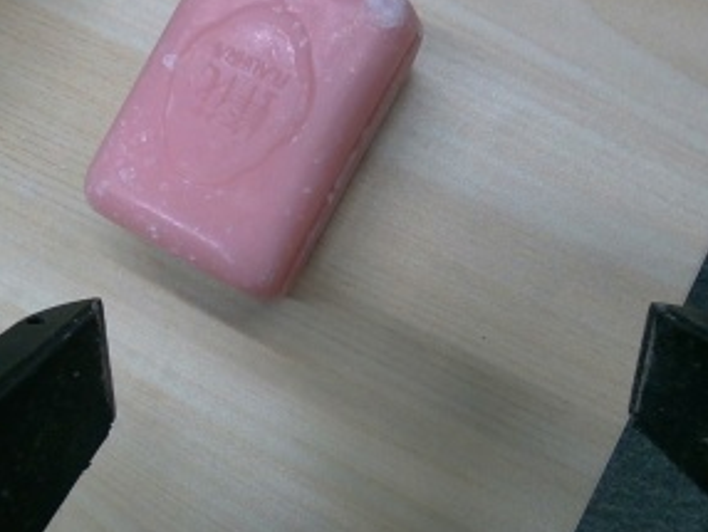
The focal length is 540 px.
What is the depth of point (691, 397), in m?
0.078
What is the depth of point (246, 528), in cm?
14.1
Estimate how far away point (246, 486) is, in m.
0.141
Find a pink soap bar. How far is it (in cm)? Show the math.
Position in the image: (276, 72)
Endpoints: (153, 50), (357, 162)
Span in the image = sqrt((357 - 153)^2 + (162 - 50)^2) = 233 px
Real span: about 5.3 cm
Distance = focal length * real span / span in the image = 540 * 5.3 / 233 = 12.3 cm
